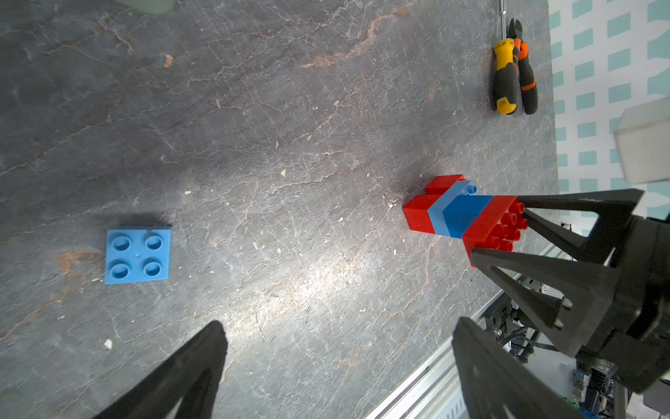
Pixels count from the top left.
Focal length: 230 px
Current distance from fingertips to the small blue brick near (x=138, y=246)? [centimeters] Answer in a sentence.
The distance from the fingertips to the small blue brick near (x=138, y=246) is 14.2 cm.
